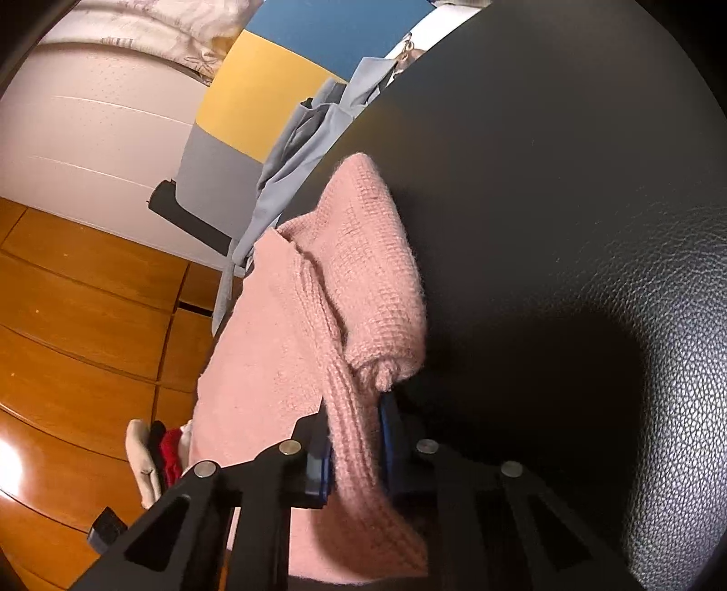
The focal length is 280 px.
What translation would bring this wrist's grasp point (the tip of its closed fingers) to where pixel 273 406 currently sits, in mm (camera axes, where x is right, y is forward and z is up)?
(-56, 42, -22)

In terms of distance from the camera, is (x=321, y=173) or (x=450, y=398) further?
(x=321, y=173)

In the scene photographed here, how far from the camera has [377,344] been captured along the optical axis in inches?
4.18

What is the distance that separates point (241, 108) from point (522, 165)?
0.897 meters

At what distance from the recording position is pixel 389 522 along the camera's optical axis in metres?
0.076

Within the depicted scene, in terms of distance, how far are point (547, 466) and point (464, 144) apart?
0.546 feet

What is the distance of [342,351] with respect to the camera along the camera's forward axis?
11.7cm

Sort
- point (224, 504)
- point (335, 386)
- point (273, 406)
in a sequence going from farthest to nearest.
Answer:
point (273, 406)
point (335, 386)
point (224, 504)

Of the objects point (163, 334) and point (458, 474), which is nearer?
point (458, 474)

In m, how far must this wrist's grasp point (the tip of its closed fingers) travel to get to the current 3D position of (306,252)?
0.103

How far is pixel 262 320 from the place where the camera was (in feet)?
0.742

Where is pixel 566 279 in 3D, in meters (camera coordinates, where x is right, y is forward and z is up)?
(0.073, 0.077, 0.013)

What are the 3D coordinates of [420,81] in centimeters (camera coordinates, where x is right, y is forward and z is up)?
(6.2, 19.6, 23.1)

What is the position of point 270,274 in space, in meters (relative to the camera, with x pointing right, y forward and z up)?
(-0.073, 0.227, 0.036)

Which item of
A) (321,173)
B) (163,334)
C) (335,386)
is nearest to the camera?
(335,386)

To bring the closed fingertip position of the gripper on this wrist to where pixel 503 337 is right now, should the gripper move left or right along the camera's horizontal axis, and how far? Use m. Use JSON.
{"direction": "right", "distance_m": 0.054}

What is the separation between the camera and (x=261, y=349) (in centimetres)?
21.3

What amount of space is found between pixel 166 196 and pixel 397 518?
1.386 m

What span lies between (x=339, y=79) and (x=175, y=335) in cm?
129.4

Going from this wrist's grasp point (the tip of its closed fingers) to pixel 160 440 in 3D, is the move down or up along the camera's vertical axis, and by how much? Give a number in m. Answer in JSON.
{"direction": "down", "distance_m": 0.316}

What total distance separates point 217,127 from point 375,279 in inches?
37.31

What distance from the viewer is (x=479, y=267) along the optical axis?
0.111 meters

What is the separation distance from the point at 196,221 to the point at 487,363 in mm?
1291

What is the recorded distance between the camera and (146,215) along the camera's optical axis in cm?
112.4

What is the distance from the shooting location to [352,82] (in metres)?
0.489

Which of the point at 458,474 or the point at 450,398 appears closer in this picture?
the point at 458,474

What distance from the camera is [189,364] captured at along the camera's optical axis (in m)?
1.161
